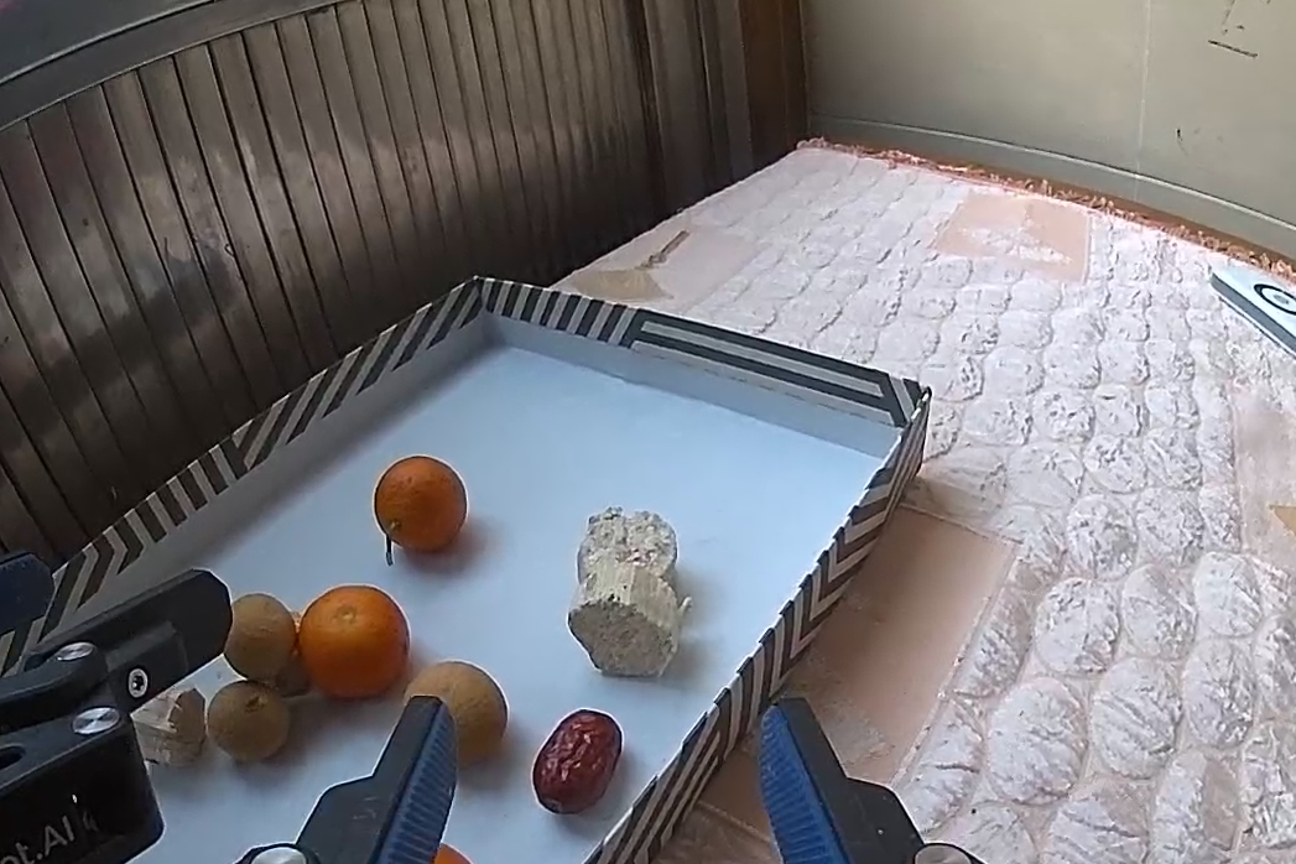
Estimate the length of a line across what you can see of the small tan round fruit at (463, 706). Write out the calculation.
Physical size ~ 2.9 cm
Edges: (427, 666), (500, 747)
Apparent size = sqrt((500 - 427)**2 + (747 - 666)**2) = 109 px
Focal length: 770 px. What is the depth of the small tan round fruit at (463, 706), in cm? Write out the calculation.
Depth = focal length * physical size / apparent size = 770 * 2.9 / 109 = 20.5 cm
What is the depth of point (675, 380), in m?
0.312
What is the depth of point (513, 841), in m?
0.182
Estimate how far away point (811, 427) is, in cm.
28.2
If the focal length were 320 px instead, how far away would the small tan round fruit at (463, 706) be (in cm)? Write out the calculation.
Depth = focal length * physical size / apparent size = 320 * 2.9 / 109 = 8.5 cm
